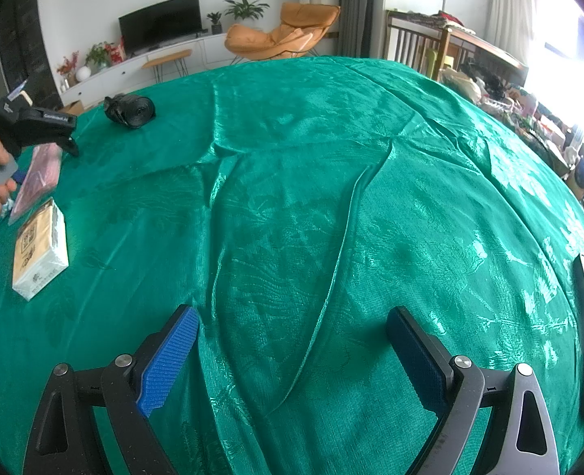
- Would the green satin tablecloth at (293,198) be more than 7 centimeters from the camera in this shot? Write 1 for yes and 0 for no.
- 1
